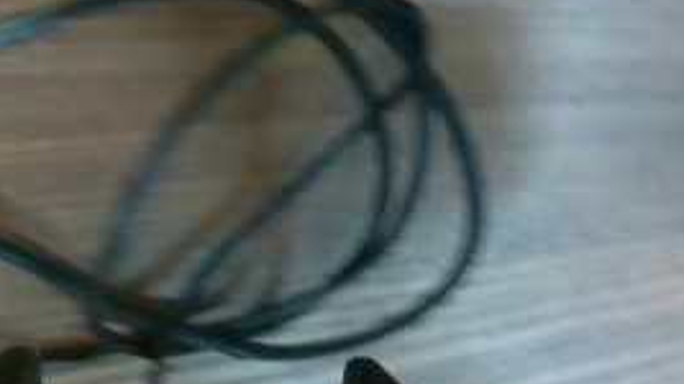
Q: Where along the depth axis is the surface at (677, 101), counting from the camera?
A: The camera is 27.8 cm from the surface at (677, 101).
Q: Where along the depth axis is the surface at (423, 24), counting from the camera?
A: The camera is 21.3 cm from the surface at (423, 24).
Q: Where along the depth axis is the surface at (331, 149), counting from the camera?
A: The camera is 20.9 cm from the surface at (331, 149).
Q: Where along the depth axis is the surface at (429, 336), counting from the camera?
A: The camera is 24.8 cm from the surface at (429, 336).
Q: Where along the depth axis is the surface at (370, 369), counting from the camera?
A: The camera is 9.1 cm from the surface at (370, 369).
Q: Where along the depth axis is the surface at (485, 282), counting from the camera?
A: The camera is 25.4 cm from the surface at (485, 282).
